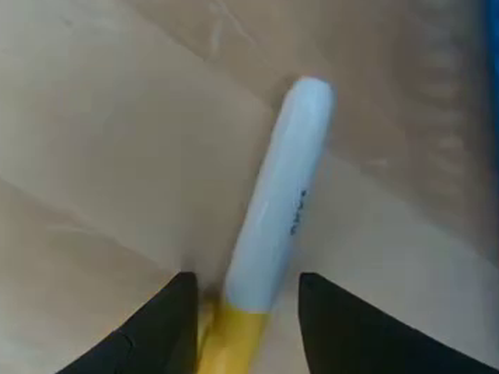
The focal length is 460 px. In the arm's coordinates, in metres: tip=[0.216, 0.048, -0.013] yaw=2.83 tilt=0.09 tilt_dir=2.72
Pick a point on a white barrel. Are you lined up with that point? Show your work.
White barrel: pixel (257, 265)
Spot straight below the gripper: (249, 288)
Error right in the image ≈ 0.002 m
Error up in the image ≈ 0.007 m
Image right, in the arm's axes = (cos(yaw), sin(yaw)) = (cos(2.83), sin(2.83)) = (-0.952, 0.307)
Image up, in the arm's axes = (-sin(yaw), cos(yaw)) = (-0.307, -0.952)
Move = error right · image right + error up · image up = 0.002 · (-0.952, 0.307) + 0.007 · (-0.307, -0.952) = (-0.004, -0.006) m
Target = tip + move = (0.216, 0.048) + (-0.004, -0.006) = (0.212, 0.042) m
Length of the move = √((-0.004)² + (-0.006)²) = 0.007 m
Lined up (within 0.02 m)? 0.007 < 0.02, so yes
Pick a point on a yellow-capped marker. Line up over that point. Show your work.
Yellow-capped marker: pixel (233, 328)
Spot straight below the gripper: (249, 288)
Error right in the image ≈ -0.004 m
Error up in the image ≈ -0.009 m
Image right, in the arm's axes = (cos(yaw), sin(yaw)) = (cos(2.83), sin(2.83)) = (-0.952, 0.307)
Image up, in the arm's axes = (-sin(yaw), cos(yaw)) = (-0.307, -0.952)
Move = error right · image right + error up · image up = -0.004 · (-0.952, 0.307) + (-0.009) · (-0.307, -0.952) = (0.007, 0.007) m
Target = tip + move = (0.216, 0.048) + (0.007, 0.007) = (0.223, 0.055) m
Length of the move = √(0.007² + 0.007²) = 0.010 m
Lined up before moving (within 0.02 m)? 0.010 < 0.02, so yes
